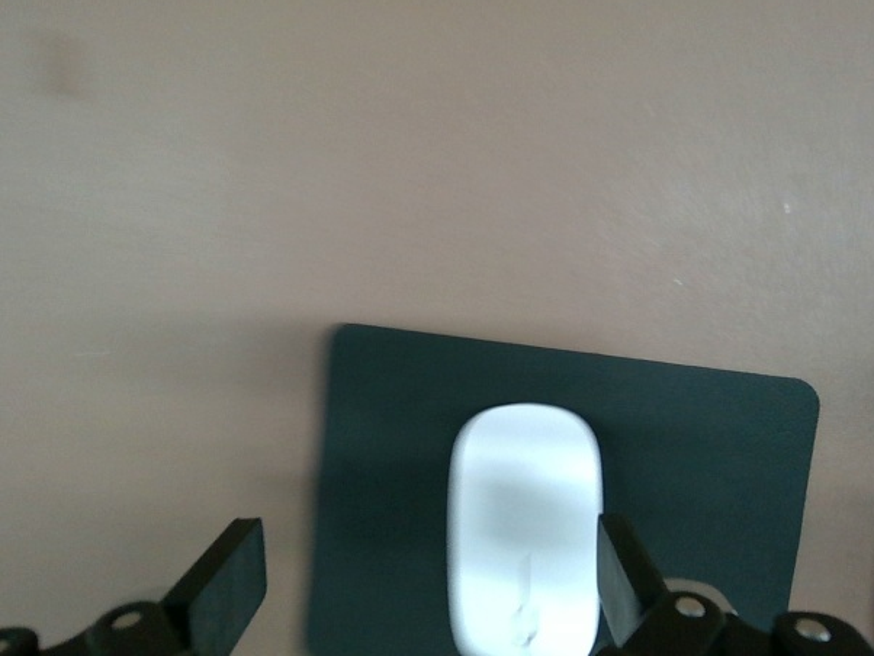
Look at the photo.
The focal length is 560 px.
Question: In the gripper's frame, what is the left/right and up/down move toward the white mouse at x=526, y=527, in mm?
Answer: 34 mm to the right, then 33 mm down

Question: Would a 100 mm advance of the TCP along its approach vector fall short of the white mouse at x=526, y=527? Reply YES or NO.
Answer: NO

